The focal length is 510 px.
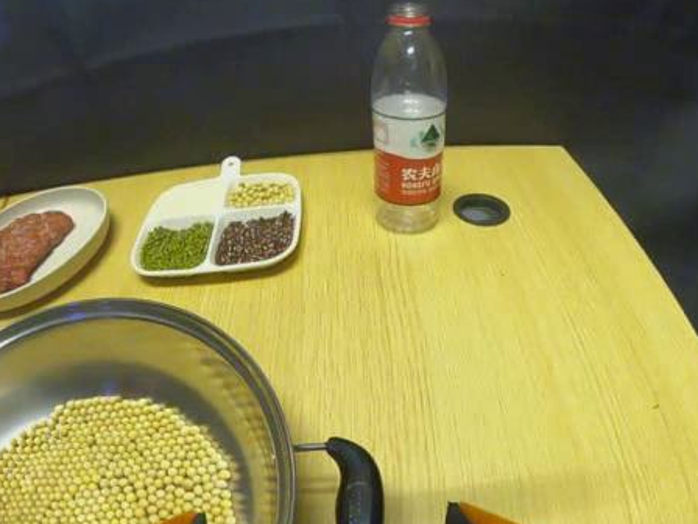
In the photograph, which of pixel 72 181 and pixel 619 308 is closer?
pixel 619 308

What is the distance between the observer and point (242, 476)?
250mm

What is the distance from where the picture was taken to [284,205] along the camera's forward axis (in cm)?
47.7

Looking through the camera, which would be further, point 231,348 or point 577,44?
point 577,44

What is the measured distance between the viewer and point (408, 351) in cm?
33.3

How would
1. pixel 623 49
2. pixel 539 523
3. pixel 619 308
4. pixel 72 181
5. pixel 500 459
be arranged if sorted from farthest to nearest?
pixel 72 181 → pixel 623 49 → pixel 619 308 → pixel 500 459 → pixel 539 523

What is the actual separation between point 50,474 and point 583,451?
342 mm

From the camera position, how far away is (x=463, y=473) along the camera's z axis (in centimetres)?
25.2

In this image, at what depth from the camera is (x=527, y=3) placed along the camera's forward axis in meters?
0.434

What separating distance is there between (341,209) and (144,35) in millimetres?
308

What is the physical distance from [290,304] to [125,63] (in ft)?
1.212

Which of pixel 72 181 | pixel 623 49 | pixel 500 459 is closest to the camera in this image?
pixel 500 459

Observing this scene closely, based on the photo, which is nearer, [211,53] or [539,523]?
[539,523]

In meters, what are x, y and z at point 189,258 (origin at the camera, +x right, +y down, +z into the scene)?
(-0.141, -0.006, 0.426)

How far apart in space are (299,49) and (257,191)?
17.9 cm

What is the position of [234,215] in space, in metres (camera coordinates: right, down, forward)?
(-0.110, -0.052, 0.473)

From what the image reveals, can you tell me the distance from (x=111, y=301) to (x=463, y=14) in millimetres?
448

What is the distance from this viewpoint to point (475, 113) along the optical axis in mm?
540

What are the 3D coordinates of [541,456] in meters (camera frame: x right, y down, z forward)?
(0.115, 0.125, 0.255)

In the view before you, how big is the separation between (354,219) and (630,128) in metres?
0.367

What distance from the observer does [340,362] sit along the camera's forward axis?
32.9cm

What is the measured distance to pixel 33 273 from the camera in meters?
0.446

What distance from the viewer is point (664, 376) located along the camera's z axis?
0.290m
